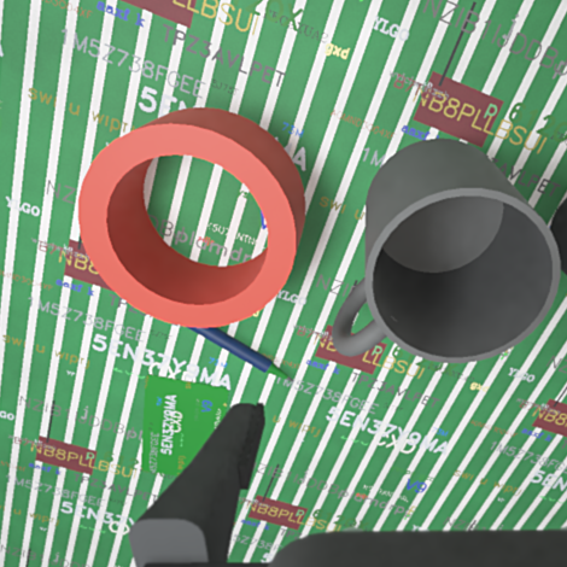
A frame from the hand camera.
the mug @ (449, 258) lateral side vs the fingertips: Right.
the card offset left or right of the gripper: 0.14 meters to the left.
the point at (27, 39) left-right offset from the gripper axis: 0.18 meters to the left.
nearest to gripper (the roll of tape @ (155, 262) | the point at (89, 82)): The roll of tape.
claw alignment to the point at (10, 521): 0.28 meters to the left, then 0.25 meters down.
